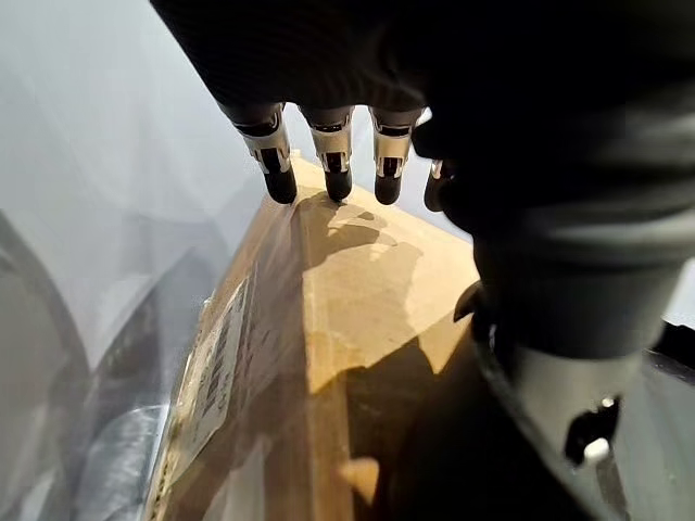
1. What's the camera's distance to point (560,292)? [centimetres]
6.2 cm.
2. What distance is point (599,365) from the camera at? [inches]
2.7 in.
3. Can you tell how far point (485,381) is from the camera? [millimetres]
73 mm.
